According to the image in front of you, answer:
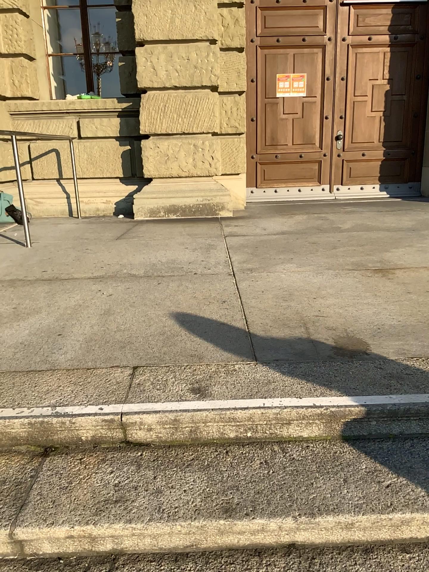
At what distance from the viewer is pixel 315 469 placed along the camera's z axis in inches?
57.1

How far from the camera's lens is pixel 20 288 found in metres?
2.99

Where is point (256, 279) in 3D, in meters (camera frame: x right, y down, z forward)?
(0.28, 0.00, 3.04)

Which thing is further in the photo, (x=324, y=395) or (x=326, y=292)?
(x=326, y=292)

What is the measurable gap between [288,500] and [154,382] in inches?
25.0

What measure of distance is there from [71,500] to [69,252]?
283 centimetres

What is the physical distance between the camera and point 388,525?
1.31 meters

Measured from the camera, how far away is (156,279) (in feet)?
10.1

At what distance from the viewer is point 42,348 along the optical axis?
2062 millimetres

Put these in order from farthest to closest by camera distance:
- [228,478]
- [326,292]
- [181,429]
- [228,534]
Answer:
[326,292] > [181,429] > [228,478] > [228,534]

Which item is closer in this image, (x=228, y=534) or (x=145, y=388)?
(x=228, y=534)

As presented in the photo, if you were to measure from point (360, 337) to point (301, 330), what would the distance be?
260mm

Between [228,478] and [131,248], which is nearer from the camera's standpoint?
[228,478]

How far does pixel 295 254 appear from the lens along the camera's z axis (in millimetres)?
3645

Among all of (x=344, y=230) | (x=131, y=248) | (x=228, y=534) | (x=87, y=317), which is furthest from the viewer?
(x=344, y=230)

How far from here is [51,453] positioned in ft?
5.14

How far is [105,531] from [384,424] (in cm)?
95

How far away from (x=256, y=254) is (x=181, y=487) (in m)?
2.47

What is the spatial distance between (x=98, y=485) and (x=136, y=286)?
65.3 inches

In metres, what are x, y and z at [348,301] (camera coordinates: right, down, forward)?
(0.73, 0.12, 2.56)

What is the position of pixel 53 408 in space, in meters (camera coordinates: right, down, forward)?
(-0.53, 0.43, 1.58)

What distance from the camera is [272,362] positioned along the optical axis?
188 cm

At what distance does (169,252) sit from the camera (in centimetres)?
381
